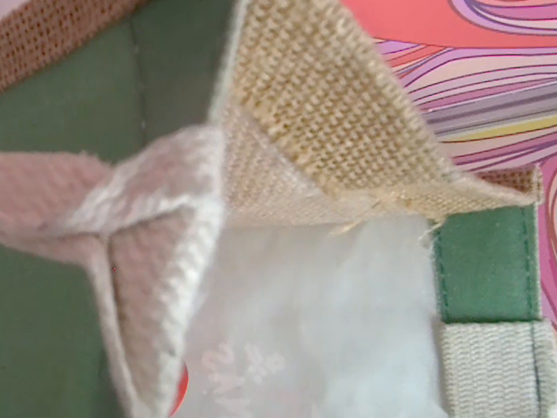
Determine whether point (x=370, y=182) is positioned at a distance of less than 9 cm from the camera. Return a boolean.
False
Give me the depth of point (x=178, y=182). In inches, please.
~2.8 in
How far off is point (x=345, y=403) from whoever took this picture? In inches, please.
~10.3 in
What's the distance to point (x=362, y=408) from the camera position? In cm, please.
~26.2 cm
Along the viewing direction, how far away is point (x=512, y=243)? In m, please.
~0.247 m
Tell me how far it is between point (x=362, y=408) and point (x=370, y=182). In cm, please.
~11.7 cm
